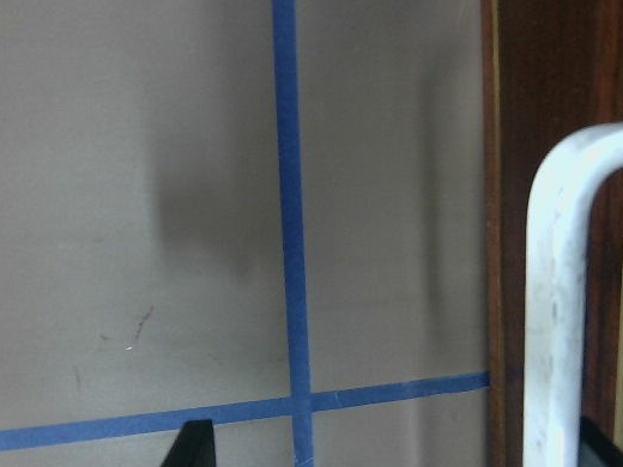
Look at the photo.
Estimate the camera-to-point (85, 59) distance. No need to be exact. roughly 0.24 metres
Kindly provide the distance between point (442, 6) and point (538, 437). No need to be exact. roughly 0.20 metres
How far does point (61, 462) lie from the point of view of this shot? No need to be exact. roughly 0.28 metres
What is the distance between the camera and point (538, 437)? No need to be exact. roughly 0.14 metres
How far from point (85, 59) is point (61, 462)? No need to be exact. roughly 0.19 metres
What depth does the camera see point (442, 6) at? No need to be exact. roughly 0.26 metres
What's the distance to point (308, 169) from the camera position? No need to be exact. roughly 0.27 metres
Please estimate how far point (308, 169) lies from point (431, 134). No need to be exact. roughly 0.06 metres
